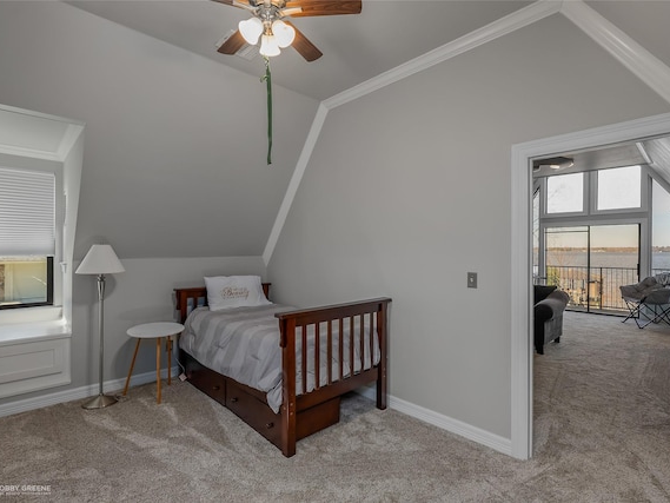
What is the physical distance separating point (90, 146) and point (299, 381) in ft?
7.31

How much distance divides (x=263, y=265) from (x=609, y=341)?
15.5 ft

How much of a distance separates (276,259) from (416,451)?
2592 mm

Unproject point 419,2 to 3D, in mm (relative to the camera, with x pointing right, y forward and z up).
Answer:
(468, 2108, 1369)

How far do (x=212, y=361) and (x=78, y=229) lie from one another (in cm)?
158

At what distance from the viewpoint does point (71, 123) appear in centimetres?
268

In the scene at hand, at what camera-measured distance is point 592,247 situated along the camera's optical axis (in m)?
7.64

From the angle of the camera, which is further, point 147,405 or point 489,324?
point 147,405

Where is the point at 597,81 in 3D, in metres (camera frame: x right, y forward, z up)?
(1.39, 2.00, 0.89)

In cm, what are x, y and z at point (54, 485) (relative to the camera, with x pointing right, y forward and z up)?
(-152, 212, -127)

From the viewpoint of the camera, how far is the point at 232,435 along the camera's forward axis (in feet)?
8.70

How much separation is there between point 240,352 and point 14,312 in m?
2.35

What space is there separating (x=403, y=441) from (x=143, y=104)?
116 inches

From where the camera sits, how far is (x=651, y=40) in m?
1.67

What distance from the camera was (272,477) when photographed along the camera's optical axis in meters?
2.17

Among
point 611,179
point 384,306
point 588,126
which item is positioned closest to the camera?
point 588,126

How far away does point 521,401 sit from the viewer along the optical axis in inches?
90.6

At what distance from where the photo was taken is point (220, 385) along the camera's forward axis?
312 centimetres

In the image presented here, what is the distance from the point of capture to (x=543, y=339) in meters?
4.53

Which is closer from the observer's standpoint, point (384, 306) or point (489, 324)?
point (489, 324)

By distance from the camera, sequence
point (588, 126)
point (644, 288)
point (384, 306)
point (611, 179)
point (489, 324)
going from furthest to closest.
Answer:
point (611, 179), point (644, 288), point (384, 306), point (489, 324), point (588, 126)

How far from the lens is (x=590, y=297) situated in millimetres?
7599
